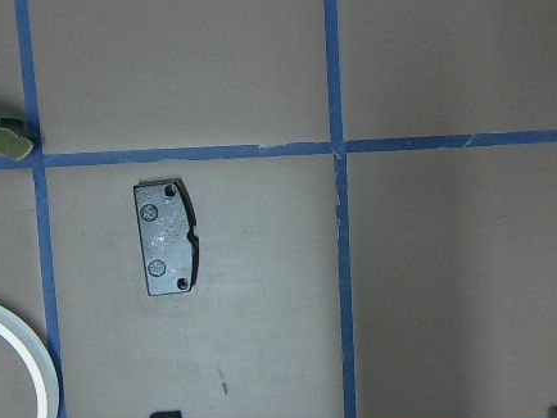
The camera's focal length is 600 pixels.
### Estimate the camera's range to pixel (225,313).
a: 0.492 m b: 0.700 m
a: 0.492 m

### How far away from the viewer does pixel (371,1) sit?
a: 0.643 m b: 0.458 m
b: 0.458 m

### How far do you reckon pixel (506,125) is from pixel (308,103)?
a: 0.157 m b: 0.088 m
a: 0.157 m

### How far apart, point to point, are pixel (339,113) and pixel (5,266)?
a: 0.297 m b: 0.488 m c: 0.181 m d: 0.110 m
a: 0.297 m

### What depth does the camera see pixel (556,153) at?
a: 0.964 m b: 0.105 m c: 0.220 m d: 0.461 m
d: 0.461 m

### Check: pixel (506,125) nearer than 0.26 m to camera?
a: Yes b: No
b: No

